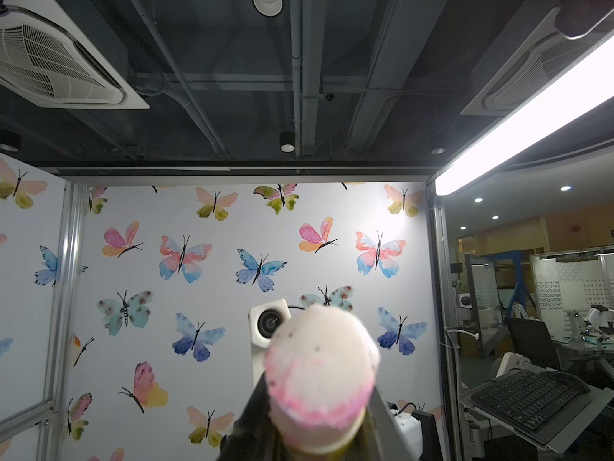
[request] Say how far the spot at [218, 380] is from the spot at [122, 96]. (in cm) No need to be exact. Number only.
[reply] 219
[request] How far from the spot at [471, 428] is the spot at [542, 141]? (in cm) No need to be exact. Number only.
[reply] 66
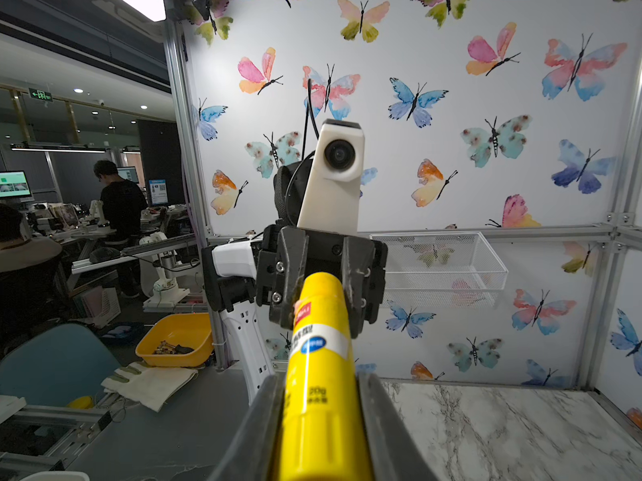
[request] Say how far the spot at [515, 33] is from the spot at [610, 354]. (in cm) No need to be exact. Number only.
[reply] 76
[request] How far from the spot at [503, 415] is the spot at [610, 225]? (in cm) No need to be exact. Number only.
[reply] 49
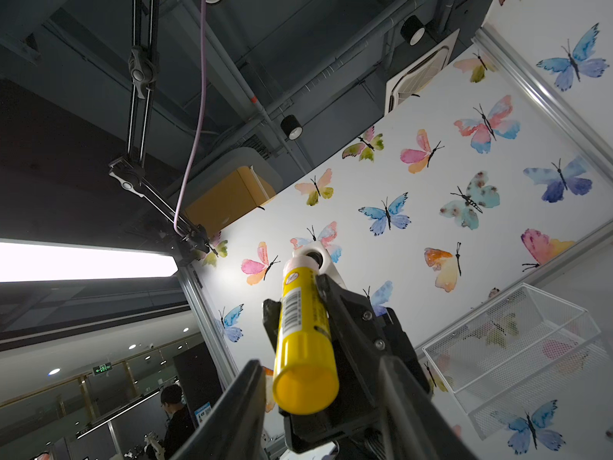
[request] Say how far the spot at [234, 94] is from the spot at [555, 427]. (in cm) No need to be exact. Number only.
[reply] 228
[request] How far from the spot at [484, 327] is the spot at [393, 374]? (in cm) No need to be exact. Number only.
[reply] 67
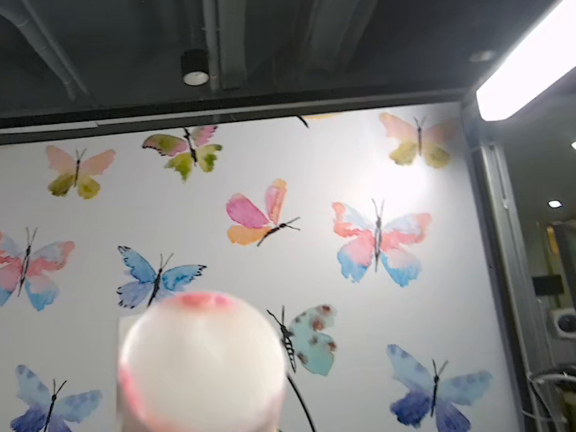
[request] Say how far the spot at [23, 193] is from the spot at [397, 265]. (in cm) No need to be exact. Number only.
[reply] 59
[request] How far from the spot at [351, 393] is the spot at [36, 157]? (in cm) No need to be exact. Number only.
[reply] 59
